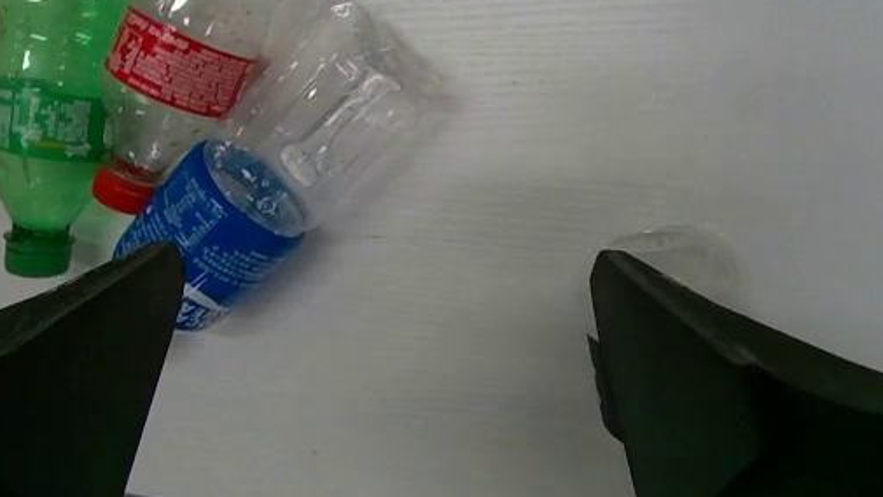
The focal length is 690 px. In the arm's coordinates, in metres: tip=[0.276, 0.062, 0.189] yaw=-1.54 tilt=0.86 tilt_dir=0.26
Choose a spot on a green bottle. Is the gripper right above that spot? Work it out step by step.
Green bottle: at (58, 2)
Spot straight below the gripper: (496, 201)
Gap right in the image ≈ -0.198 m
Gap up in the image ≈ 0.090 m
Image right, in the arm's axes = (cos(yaw), sin(yaw)) = (cos(-1.54), sin(-1.54)) = (0.031, -1.000)
Image up, in the arm's axes = (-sin(yaw), cos(yaw)) = (1.000, 0.031)
Move = gap right · image right + gap up · image up = -0.198 · (0.031, -1.000) + 0.090 · (1.000, 0.031) = (0.084, 0.201) m
Goal = tip + move = (0.276, 0.062) + (0.084, 0.201) = (0.360, 0.263) m
Length of the move = √(0.084² + 0.201²) = 0.218 m
Lined up (within 0.02 m)? 0.218 ≥ 0.02, so no
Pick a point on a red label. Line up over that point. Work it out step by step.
Red label: at (175, 70)
Spot straight below the gripper: (496, 201)
Gap right in the image ≈ -0.130 m
Gap up in the image ≈ 0.056 m
Image right, in the arm's axes = (cos(yaw), sin(yaw)) = (cos(-1.54), sin(-1.54)) = (0.031, -1.000)
Image up, in the arm's axes = (-sin(yaw), cos(yaw)) = (1.000, 0.031)
Move = gap right · image right + gap up · image up = -0.130 · (0.031, -1.000) + 0.056 · (1.000, 0.031) = (0.052, 0.132) m
Goal = tip + move = (0.276, 0.062) + (0.052, 0.132) = (0.328, 0.194) m
Length of the move = √(0.052² + 0.132²) = 0.142 m
Lined up before the move (within 0.02 m)? 0.142 ≥ 0.02, so no
